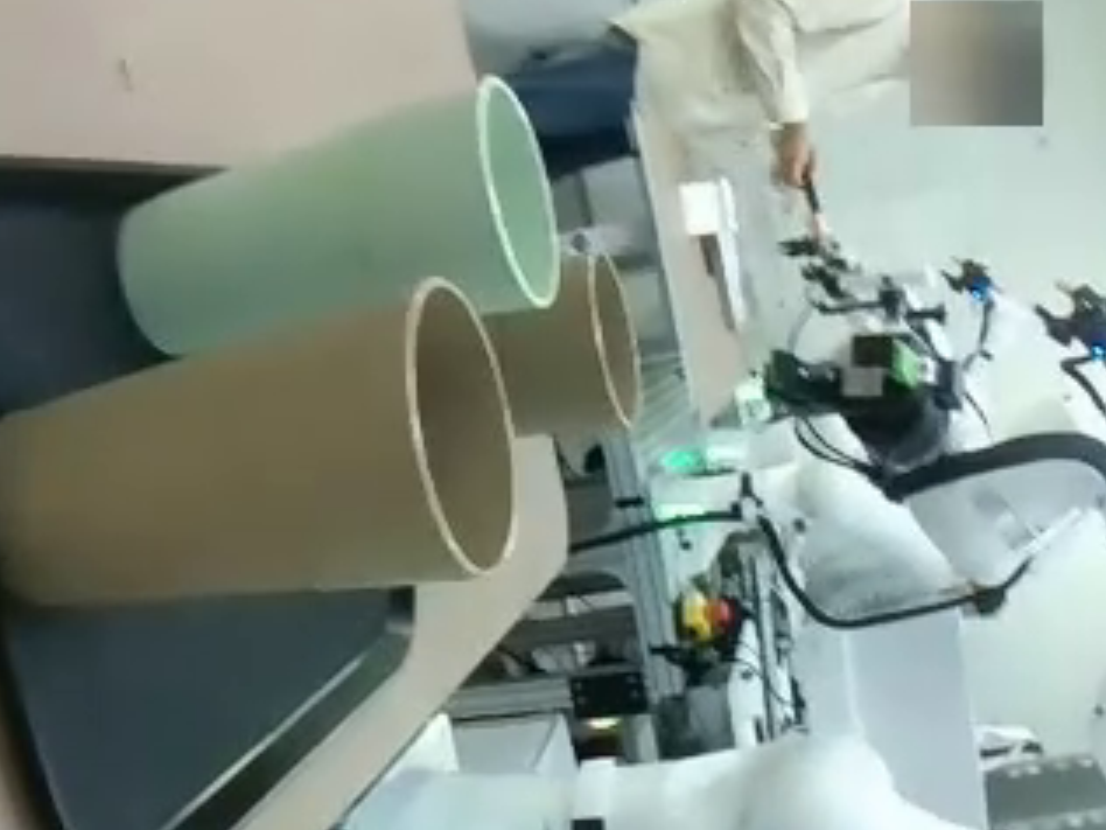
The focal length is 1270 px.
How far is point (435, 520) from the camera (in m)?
0.324
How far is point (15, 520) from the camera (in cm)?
37.2
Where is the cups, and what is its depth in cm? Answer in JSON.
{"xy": [243, 457], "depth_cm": 33.3}
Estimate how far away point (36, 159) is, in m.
0.412
